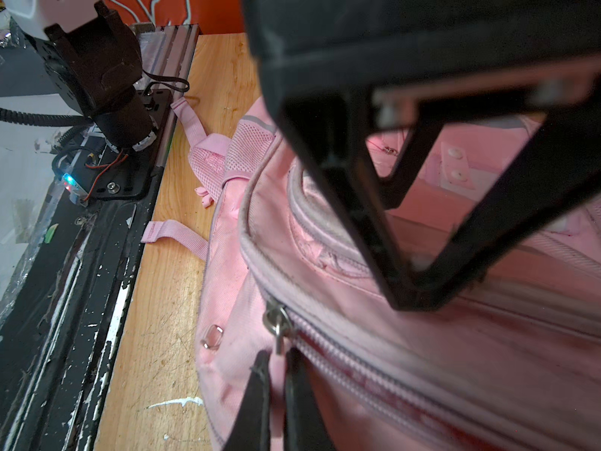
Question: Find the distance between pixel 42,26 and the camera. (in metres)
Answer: 0.188

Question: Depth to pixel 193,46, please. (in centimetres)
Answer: 46.7

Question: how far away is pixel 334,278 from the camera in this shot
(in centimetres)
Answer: 10.1

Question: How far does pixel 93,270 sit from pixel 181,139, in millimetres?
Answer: 193

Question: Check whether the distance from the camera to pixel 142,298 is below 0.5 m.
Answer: Yes.

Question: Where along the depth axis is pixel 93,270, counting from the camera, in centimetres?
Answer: 25.8

